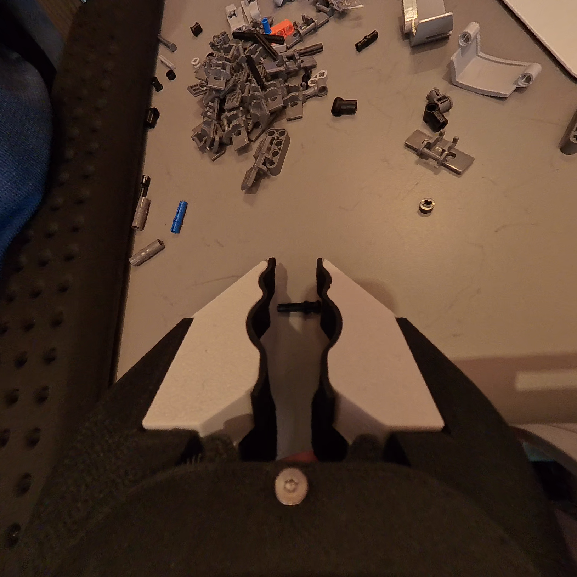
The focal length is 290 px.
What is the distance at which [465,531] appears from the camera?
4.4 cm

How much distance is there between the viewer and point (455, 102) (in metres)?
0.170

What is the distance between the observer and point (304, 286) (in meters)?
0.163

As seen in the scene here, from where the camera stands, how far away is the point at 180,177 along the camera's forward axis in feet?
0.710

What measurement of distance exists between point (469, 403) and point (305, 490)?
0.146 ft

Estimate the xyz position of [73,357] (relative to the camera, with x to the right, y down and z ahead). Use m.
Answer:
(-0.124, 0.040, 0.168)

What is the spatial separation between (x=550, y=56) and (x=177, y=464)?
0.263 metres

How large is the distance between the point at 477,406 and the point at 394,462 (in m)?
0.024

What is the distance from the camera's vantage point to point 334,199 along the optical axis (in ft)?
0.572

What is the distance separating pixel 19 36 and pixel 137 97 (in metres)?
0.106

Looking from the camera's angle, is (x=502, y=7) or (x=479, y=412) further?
(x=502, y=7)

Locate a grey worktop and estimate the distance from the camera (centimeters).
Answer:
[396,243], 15.5 centimeters

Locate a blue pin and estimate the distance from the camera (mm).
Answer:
(179,217), 199 mm

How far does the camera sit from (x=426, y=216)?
0.508 feet

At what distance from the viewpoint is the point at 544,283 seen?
0.129 metres

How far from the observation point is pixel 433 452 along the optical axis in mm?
57

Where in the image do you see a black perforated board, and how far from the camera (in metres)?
(47, 243), 0.202 metres

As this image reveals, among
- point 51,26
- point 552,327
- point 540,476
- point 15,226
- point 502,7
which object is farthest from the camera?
point 51,26

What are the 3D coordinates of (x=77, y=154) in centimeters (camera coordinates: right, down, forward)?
(-16.0, -10.1, 22.3)

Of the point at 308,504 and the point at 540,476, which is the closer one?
the point at 308,504
